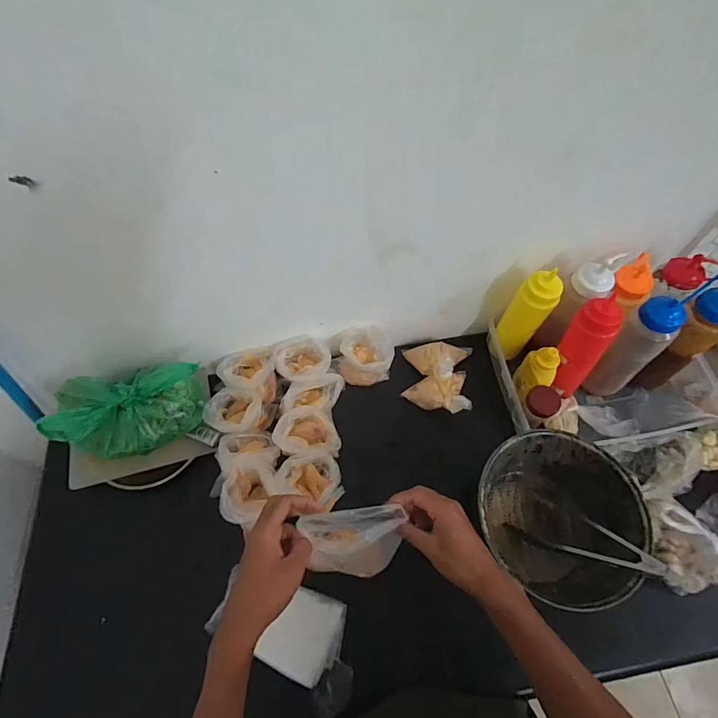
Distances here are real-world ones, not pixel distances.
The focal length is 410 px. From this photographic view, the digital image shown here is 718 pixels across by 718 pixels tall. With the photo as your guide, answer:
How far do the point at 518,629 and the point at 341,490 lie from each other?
37.2 centimetres

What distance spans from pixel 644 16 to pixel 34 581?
106.7cm

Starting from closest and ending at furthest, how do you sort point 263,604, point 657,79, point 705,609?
point 263,604 < point 657,79 < point 705,609

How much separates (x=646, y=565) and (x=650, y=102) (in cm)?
57.2

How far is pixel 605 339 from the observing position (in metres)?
0.645

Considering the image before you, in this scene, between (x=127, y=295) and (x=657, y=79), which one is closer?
(x=657, y=79)

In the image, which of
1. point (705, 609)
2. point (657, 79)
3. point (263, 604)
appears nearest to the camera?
point (263, 604)

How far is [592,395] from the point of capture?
2.583 feet

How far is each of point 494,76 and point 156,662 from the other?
96.3 cm

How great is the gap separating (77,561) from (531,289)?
0.848 m

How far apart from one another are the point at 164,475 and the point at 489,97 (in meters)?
0.776

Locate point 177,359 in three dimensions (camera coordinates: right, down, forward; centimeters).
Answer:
(-36.0, 0.1, 81.6)

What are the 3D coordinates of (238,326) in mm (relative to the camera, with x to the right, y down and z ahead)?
(-254, -69, 864)

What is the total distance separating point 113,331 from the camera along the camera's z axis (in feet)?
2.347

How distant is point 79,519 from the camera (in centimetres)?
67.3

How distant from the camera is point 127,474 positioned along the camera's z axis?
726mm

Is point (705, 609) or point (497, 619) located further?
point (705, 609)

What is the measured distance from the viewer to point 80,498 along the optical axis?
68.8cm

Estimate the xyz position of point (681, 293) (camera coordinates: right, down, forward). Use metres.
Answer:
(0.539, -0.110, 0.678)

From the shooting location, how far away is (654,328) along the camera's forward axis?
0.628 metres

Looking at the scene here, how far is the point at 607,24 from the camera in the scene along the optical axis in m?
0.408

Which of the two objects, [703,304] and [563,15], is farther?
[703,304]

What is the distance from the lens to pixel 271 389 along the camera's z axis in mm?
800
